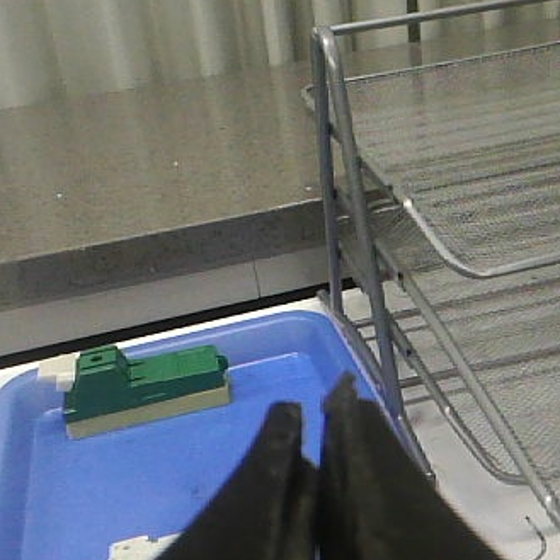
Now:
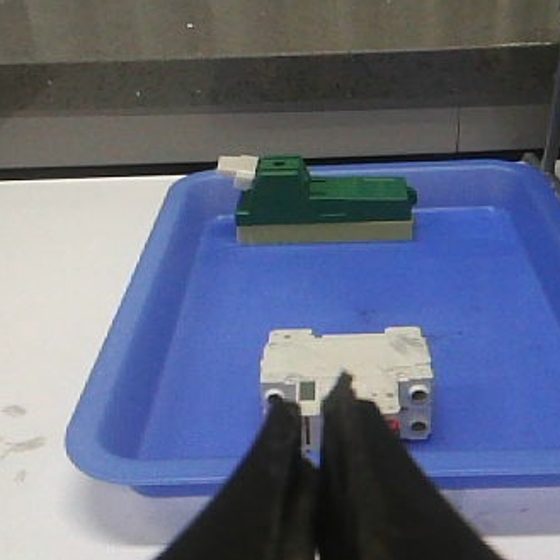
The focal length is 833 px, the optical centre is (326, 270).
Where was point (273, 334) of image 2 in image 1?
[113, 547]
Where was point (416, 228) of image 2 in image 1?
[231, 389]
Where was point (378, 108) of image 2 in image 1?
[182, 275]
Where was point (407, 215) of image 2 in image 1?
[221, 382]
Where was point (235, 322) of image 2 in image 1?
[78, 526]
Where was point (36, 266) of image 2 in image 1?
out of view
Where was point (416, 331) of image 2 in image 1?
hidden
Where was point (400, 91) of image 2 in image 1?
[199, 258]
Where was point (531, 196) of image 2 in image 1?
[325, 341]
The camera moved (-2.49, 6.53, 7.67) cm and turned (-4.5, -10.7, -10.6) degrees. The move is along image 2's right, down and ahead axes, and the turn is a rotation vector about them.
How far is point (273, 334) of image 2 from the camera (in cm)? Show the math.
Same point in image 1: (113, 547)
Lens distortion: small
With the camera's turn undone = (113, 547) rotated by (4.5, 10.7, 10.6) degrees = (236, 441)
Disparity in y = 441 − 334 = 107 px
Pixels from centre = 441 − 270 = 171 px
Depth = (focal length × move down − pixels from centre × move ahead) ÷ disparity = (833 × 6.53 − 171 × 7.67) ÷ 107 = (5439.49 − 1311.57) ÷ 107 = 4127.92 ÷ 107 = 38.6 cm
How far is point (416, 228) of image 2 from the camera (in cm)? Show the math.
Same point in image 1: (231, 389)
Lens distortion: small
With the camera's turn undone = (231, 389) rotated by (4.5, 10.7, 10.6) degrees = (372, 318)
Disparity in y = 318 − 228 = 90 px
Pixels from centre = 318 − 270 = 48 px
Depth = (focal length × move down − pixels from centre × move ahead) ÷ disparity = (833 × 6.53 − 48 × 7.67) ÷ 90 = (5439.49 − 368.16) ÷ 90 = 5071.33 ÷ 90 = 56.3 cm
